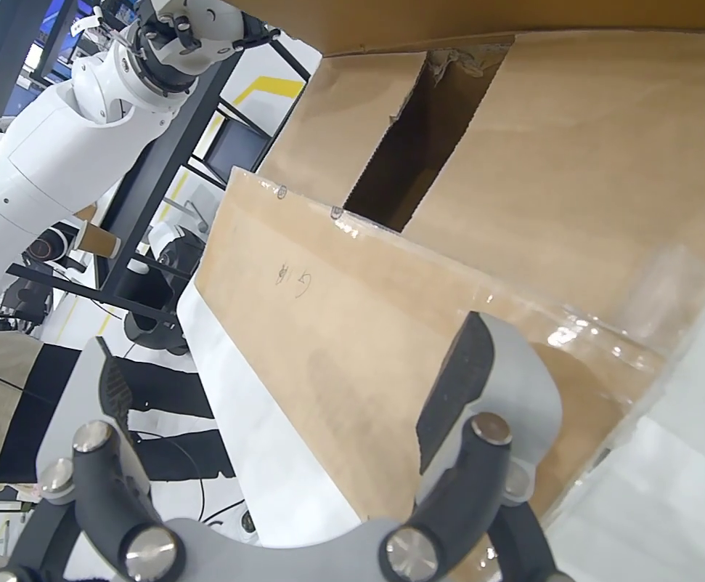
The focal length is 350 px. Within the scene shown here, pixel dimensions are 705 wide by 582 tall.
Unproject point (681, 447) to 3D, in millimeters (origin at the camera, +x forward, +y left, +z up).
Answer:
(222, -195, -93)

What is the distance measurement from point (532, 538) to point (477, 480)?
1.8cm

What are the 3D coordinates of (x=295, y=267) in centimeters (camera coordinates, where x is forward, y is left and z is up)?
(22.4, 3.7, 1.3)

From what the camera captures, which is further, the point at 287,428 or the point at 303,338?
the point at 287,428

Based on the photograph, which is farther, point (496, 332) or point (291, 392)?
point (291, 392)

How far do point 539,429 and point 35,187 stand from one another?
1.536ft

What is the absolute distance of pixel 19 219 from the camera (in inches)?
13.11

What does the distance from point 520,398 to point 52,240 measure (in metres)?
1.58

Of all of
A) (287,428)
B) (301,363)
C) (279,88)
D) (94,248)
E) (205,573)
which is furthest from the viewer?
(279,88)

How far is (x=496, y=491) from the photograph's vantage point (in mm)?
68

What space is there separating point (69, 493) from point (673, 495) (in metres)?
0.30

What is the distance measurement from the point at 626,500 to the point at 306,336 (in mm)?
223

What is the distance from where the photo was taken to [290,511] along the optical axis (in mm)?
370

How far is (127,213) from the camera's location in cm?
76.3

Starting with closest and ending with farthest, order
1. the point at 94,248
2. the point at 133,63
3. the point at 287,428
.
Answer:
the point at 133,63
the point at 287,428
the point at 94,248

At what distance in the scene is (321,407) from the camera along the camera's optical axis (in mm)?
181

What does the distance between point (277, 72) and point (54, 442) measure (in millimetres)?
2250

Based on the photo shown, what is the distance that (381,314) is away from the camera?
0.17 meters

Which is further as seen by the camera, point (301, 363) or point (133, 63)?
point (133, 63)

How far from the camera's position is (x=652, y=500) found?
22.1cm

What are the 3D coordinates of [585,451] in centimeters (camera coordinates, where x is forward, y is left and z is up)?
(10.3, -6.4, -4.5)

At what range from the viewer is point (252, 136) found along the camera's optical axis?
169.6 centimetres

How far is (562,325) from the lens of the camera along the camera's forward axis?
11.4 cm
